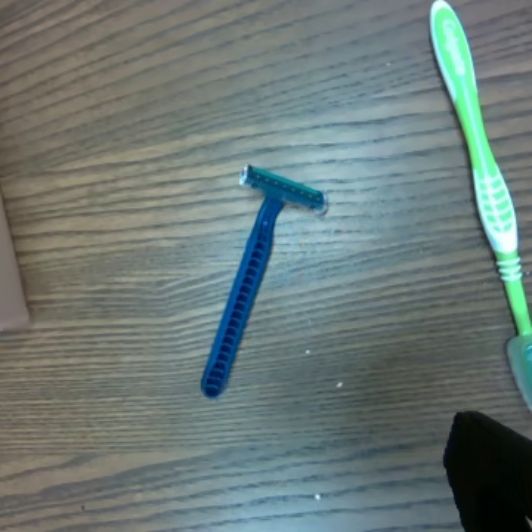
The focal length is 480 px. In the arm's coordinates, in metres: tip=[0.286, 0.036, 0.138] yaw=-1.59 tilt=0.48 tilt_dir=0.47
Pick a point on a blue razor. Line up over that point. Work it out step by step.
Blue razor: pixel (246, 288)
Spot straight below the gripper: (283, 332)
Offset right in the picture ~ -0.018 m
Offset up in the picture ~ 0.022 m
Picture right, in the arm's axes = (cos(yaw), sin(yaw)) = (cos(-1.59), sin(-1.59)) = (-0.019, -1.000)
Picture up, in the arm's axes = (-sin(yaw), cos(yaw)) = (1.000, -0.019)
Move = offset right * picture right + offset up * picture up = -0.018 * (-0.019, -1.000) + 0.022 * (1.000, -0.019) = (0.022, 0.018) m
Goal = tip + move = (0.286, 0.036) + (0.022, 0.018) = (0.308, 0.054) m
Length of the move = sqrt(0.022**2 + 0.018**2) = 0.028 m
Already lined up (within 0.02 m)? 0.028 >= 0.02, so no
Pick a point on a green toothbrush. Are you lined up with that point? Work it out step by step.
Green toothbrush: pixel (489, 194)
Spot straight below the gripper: (283, 332)
Offset right in the picture ~ 0.089 m
Offset up in the picture ~ 0.065 m
Picture right, in the arm's axes = (cos(yaw), sin(yaw)) = (cos(-1.59), sin(-1.59)) = (-0.019, -1.000)
Picture up, in the arm's axes = (-sin(yaw), cos(yaw)) = (1.000, -0.019)
Move = offset right * picture right + offset up * picture up = 0.089 * (-0.019, -1.000) + 0.065 * (1.000, -0.019) = (0.063, -0.090) m
Goal = tip + move = (0.286, 0.036) + (0.063, -0.090) = (0.349, -0.054) m
Length of the move = sqrt(0.063**2 + (-0.090)**2) = 0.110 m
Lined up (within 0.02 m)? 0.110 >= 0.02, so no
